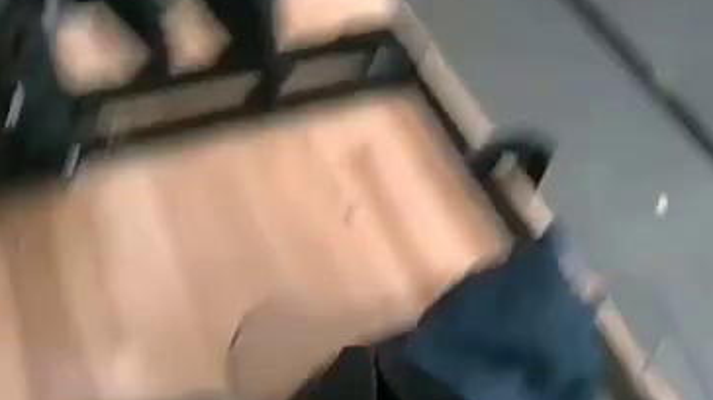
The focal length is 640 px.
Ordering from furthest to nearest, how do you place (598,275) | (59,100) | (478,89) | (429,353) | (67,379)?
(478,89) > (598,275) > (59,100) > (67,379) > (429,353)

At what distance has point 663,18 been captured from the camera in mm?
2189

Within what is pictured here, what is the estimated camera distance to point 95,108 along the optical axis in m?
0.542

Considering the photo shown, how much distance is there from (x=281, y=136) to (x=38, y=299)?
0.243 meters

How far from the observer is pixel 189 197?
515 mm

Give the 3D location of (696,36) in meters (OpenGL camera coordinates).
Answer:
(1.086, 0.518, -2.150)

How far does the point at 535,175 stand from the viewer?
0.570 metres

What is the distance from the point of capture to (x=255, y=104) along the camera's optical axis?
575 millimetres

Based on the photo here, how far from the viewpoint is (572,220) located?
1634 millimetres

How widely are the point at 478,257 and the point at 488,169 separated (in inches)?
3.34

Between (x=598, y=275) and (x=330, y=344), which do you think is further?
(x=598, y=275)

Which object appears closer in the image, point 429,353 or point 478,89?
point 429,353

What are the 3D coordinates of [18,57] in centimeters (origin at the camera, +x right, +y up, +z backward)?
(-24.1, 10.1, -44.8)

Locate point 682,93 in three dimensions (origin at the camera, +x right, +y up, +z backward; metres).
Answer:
(0.964, 0.311, -1.973)

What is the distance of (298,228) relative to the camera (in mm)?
510

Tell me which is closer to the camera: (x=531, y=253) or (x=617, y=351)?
(x=531, y=253)

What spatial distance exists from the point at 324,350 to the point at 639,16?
2.094m

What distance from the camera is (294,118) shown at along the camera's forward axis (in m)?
0.584

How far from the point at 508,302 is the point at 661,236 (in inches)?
58.38

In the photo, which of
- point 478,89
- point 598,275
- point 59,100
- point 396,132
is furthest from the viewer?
point 478,89

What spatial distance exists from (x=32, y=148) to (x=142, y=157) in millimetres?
86

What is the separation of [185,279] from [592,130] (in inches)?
63.14

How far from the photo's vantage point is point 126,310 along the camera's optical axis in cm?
44.5
